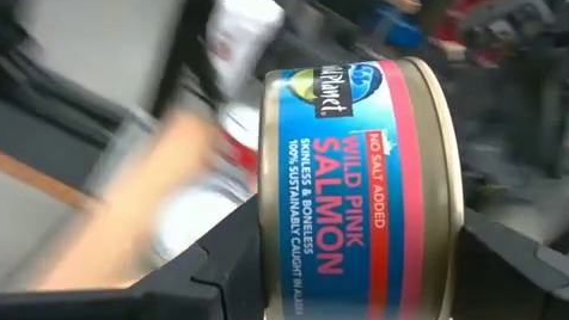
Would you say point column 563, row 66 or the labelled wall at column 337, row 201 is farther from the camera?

Point column 563, row 66 is further.

